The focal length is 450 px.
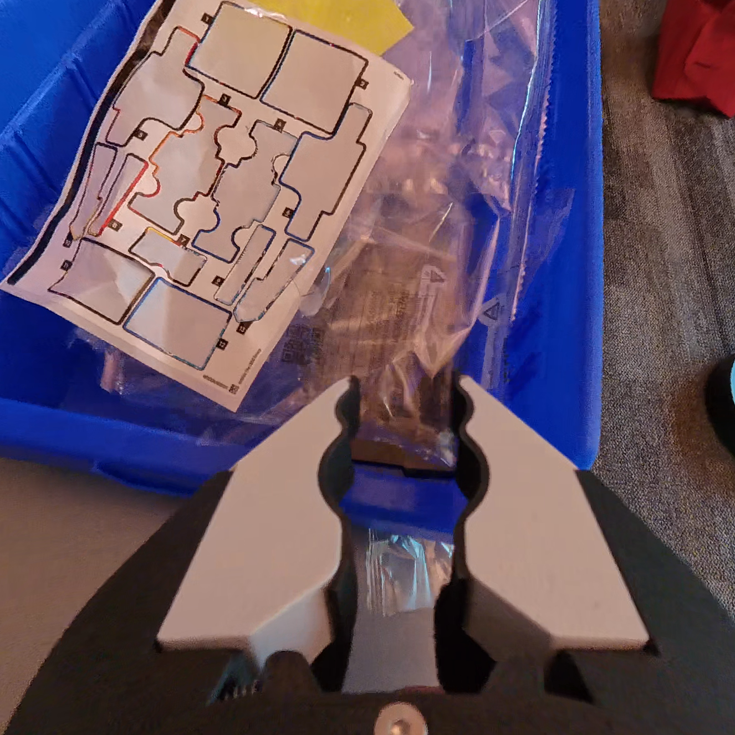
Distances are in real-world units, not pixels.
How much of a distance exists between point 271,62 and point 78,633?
7.31 inches

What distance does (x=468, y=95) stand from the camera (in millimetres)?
202

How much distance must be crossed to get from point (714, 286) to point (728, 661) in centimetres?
152.5

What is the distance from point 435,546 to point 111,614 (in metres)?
0.147

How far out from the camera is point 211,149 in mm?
176

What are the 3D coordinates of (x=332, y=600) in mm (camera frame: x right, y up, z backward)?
(-5, -37, -67)

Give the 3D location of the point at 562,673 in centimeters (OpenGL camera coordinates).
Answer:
(2.8, -4.4, -5.6)

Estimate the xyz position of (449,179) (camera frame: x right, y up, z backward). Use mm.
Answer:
(34, 71, -183)

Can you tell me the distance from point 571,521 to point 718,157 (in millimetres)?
1952

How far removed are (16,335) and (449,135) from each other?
189 mm

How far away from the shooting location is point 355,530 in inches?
7.56

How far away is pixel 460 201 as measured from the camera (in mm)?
177

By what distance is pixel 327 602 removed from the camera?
0.217 feet

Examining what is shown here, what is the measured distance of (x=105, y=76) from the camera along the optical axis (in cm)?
22.4

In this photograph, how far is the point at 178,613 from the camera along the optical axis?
0.209 ft

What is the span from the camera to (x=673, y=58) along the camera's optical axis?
5.065 ft

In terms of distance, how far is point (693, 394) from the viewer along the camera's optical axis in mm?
1051
